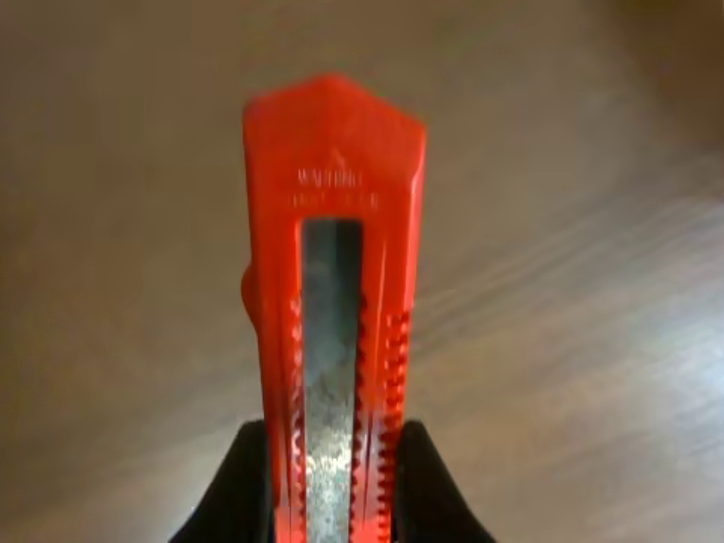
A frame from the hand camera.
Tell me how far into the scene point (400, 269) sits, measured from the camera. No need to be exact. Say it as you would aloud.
Three inches

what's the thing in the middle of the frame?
It's a red utility knife.

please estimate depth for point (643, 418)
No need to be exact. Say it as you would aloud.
Twelve inches

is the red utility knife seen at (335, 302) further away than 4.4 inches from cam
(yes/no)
No

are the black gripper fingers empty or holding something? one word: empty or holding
Holding

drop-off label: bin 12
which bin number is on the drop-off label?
The drop-off label says bin 12.

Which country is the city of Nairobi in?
Nairobi is in Kenya.

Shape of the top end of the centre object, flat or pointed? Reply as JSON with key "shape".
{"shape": "pointed"}

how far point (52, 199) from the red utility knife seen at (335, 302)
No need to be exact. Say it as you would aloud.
Ten inches

